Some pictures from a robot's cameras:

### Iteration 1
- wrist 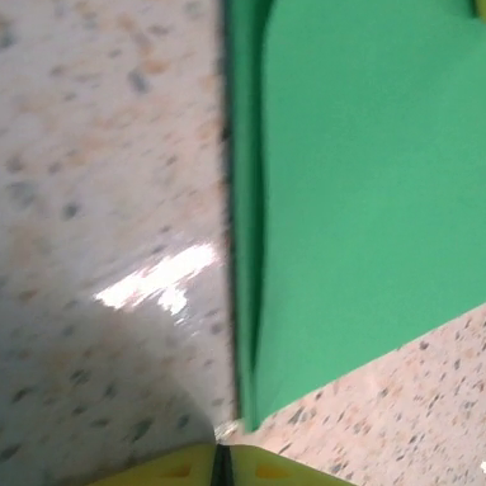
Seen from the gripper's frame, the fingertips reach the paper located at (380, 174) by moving 3.1 cm to the right, 4.8 cm up and 3.0 cm forward.

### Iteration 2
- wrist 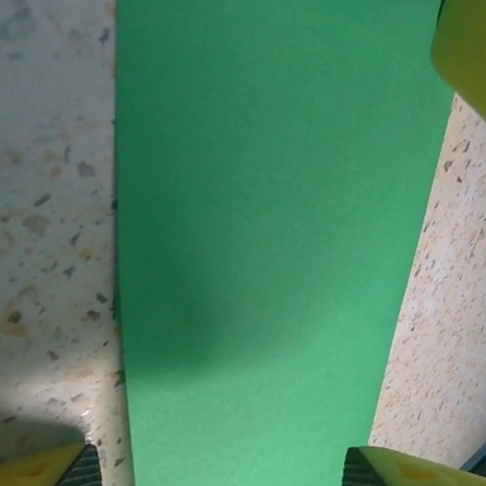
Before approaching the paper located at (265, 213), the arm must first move 0.8 cm to the right and 4.1 cm up.

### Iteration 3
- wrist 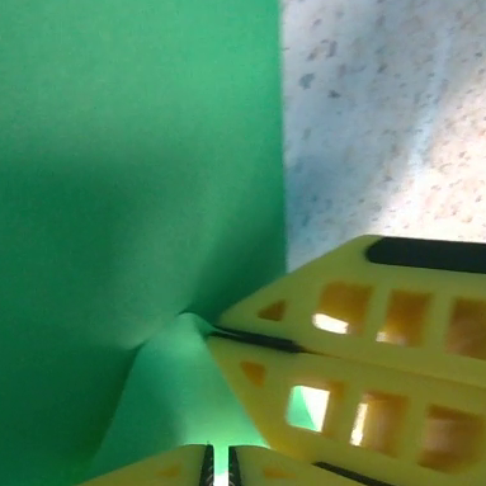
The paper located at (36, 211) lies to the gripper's left.

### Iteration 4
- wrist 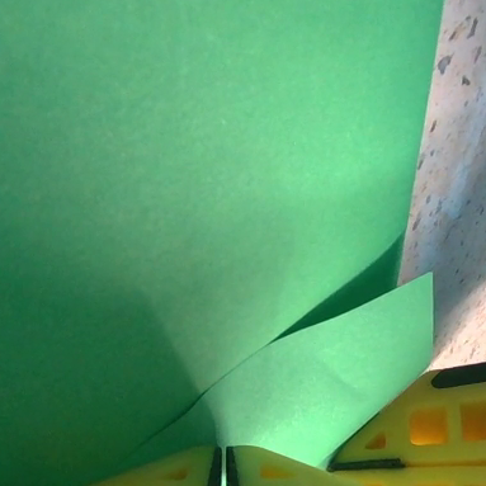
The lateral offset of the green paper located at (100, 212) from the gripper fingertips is 1.4 cm to the left.
